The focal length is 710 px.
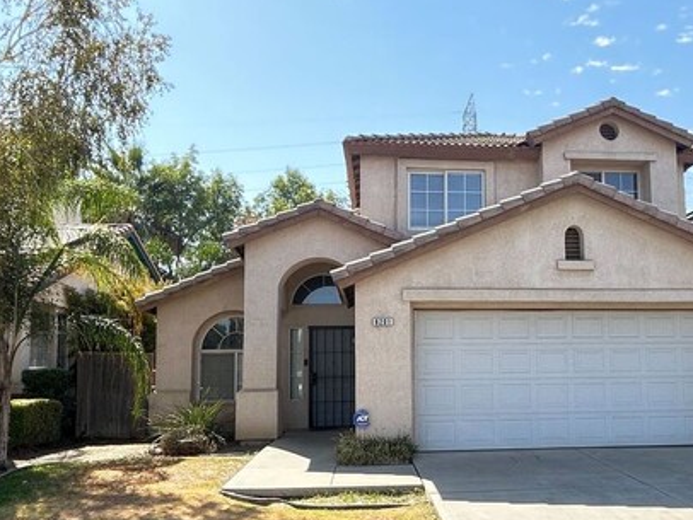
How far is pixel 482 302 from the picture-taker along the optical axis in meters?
11.6

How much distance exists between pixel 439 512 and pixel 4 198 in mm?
8496

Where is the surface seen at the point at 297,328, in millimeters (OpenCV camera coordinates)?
(-955, 1600, 16258)

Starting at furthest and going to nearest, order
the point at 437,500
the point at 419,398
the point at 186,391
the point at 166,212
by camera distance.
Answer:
the point at 166,212
the point at 186,391
the point at 419,398
the point at 437,500

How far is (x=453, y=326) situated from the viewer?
39.1 ft

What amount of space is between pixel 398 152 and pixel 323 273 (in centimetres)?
329

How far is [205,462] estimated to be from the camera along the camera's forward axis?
12200 millimetres

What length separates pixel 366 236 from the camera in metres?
14.6

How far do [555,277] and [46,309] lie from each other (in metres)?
8.97

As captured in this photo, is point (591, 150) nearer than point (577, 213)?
No

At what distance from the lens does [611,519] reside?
22.9 feet

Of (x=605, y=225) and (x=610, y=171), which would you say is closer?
(x=605, y=225)

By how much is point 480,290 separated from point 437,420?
2281mm

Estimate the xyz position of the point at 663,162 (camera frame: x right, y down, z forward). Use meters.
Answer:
(7.55, -2.27, 16.13)

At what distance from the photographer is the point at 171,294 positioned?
1622 cm

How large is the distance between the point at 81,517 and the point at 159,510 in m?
0.83

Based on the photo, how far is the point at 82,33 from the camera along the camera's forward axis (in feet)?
42.1

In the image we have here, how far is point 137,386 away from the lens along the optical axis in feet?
49.2

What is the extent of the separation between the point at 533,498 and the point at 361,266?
191 inches

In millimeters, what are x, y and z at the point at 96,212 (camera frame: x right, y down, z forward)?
(-4570, -814, 14540)

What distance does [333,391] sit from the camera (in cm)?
1624

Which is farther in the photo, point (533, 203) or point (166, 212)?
point (166, 212)

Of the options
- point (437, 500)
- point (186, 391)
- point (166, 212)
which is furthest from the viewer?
point (166, 212)
